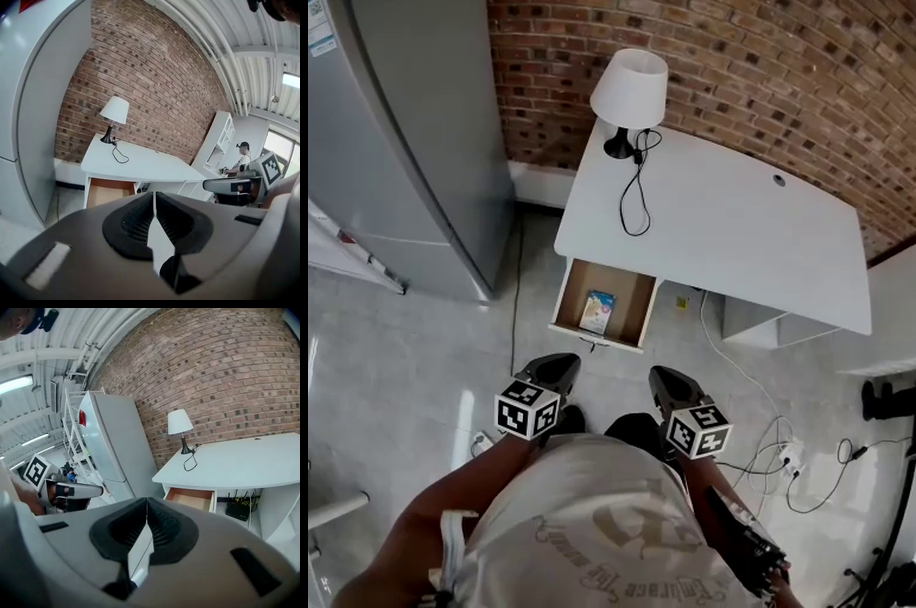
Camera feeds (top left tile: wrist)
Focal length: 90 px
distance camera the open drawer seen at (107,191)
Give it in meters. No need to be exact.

Approx. 0.55 m.

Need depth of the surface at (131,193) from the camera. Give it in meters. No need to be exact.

Approx. 0.58 m.

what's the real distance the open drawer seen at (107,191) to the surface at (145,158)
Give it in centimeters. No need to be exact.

Approx. 38 cm.

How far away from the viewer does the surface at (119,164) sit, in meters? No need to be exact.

Approx. 0.49 m.

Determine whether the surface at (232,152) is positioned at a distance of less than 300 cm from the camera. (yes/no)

Yes.

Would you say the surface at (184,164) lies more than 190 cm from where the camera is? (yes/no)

No.

